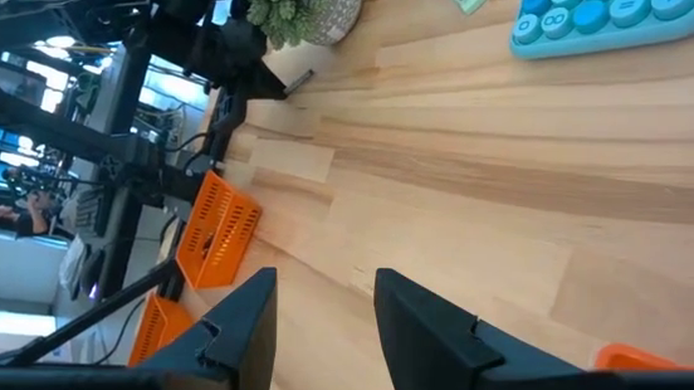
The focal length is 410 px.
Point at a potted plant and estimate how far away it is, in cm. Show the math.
Position in the image: (299, 11)
Opposite edges: (248, 16), (357, 16)
Apparent size = 357 - 248 = 109 px
Physical size ~ 13.0 cm
Depth = focal length * physical size / apparent size = 410 * 13.0 / 109 = 48.9 cm
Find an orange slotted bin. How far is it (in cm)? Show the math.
Position in the image: (224, 218)
Opposite edges: (195, 287), (235, 189)
Apparent size = sqrt((235 - 195)**2 + (287 - 189)**2) = 106 px
Physical size ~ 14.5 cm
Depth = focal length * physical size / apparent size = 410 * 14.5 / 106 = 56.1 cm
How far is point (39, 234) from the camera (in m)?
4.477
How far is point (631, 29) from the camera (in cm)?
23.5
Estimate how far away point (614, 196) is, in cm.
23.9
